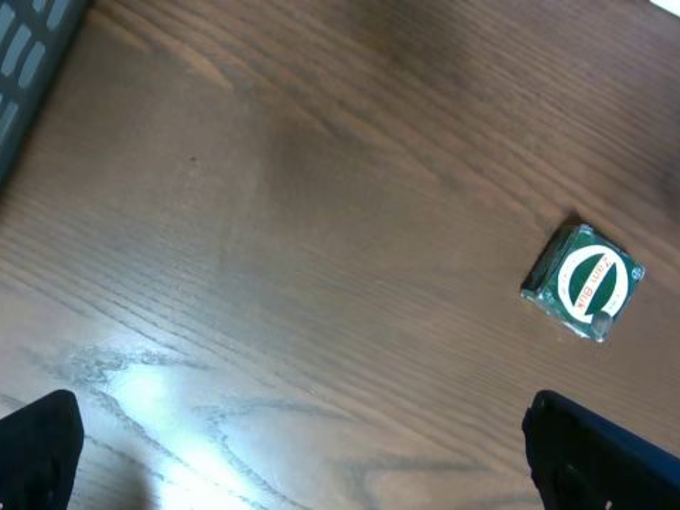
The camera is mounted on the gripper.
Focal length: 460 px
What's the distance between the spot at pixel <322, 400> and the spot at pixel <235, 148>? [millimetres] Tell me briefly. 189 millimetres
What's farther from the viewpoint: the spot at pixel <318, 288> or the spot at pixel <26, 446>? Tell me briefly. The spot at pixel <318, 288>.
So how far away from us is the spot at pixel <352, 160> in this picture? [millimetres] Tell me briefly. About 330 millimetres.
